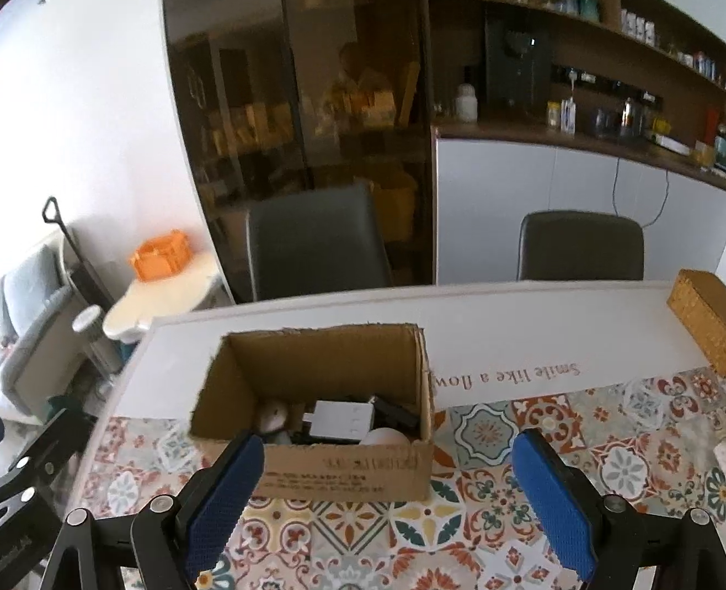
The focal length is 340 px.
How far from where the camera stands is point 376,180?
1186mm

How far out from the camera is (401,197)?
122.3 centimetres

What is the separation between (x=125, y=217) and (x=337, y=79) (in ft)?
4.425

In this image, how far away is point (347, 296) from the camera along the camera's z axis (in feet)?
2.276

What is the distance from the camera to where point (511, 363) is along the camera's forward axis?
497 mm

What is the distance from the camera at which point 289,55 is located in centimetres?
89.3

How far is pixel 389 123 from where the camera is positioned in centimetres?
105.9

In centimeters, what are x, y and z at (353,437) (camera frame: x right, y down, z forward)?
(-1.3, 16.4, 36.9)

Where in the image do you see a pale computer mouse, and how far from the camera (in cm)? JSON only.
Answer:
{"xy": [274, 415], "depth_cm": 42.1}

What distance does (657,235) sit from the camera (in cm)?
96.9

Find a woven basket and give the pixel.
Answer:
[717,328]

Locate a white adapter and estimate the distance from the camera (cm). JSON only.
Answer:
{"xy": [340, 420], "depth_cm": 39.0}

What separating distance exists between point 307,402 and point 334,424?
3.14 inches

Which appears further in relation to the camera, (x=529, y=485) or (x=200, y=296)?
(x=200, y=296)

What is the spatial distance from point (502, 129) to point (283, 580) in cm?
122.4

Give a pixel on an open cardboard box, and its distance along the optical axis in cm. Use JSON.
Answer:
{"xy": [350, 472], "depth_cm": 28.9}

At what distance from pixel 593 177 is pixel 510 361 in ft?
2.815

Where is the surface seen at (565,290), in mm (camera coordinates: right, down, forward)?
(430, -21, 637)

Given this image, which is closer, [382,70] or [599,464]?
[599,464]

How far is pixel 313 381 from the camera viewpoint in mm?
429
